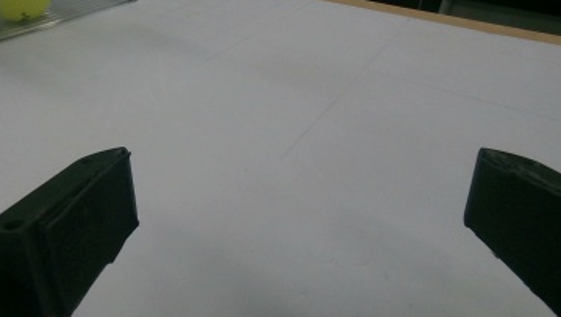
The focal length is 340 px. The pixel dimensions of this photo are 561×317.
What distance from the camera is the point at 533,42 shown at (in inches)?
13.19

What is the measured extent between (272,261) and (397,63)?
220 mm

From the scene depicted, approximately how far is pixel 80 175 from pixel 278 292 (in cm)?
9.3

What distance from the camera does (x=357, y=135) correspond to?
0.709 ft

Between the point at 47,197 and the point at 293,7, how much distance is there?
1.291ft

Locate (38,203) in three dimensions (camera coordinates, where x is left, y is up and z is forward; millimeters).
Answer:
(44, -8, 60)

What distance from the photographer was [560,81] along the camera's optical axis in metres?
0.278

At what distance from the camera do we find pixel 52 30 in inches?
13.08

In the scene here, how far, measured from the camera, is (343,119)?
0.228 meters

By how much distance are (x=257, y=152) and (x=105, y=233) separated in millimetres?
130

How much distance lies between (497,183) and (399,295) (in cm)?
7.6

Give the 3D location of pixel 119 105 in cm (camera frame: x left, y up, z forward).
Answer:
(11.3, 3.7, 23.3)

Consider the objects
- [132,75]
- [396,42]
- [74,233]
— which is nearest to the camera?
[74,233]

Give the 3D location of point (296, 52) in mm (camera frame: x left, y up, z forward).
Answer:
(-14, 96, 305)

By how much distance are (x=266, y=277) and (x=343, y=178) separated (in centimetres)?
7.1

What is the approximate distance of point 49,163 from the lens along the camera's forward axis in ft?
0.615

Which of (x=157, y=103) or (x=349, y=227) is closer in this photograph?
(x=349, y=227)

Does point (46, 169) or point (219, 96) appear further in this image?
point (219, 96)

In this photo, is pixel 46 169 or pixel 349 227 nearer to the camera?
pixel 349 227

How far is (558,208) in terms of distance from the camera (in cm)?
6.7

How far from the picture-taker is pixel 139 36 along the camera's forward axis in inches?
12.80

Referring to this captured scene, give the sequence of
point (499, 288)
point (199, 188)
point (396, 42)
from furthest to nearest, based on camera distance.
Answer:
point (396, 42), point (199, 188), point (499, 288)

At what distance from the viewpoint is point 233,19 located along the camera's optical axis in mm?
365
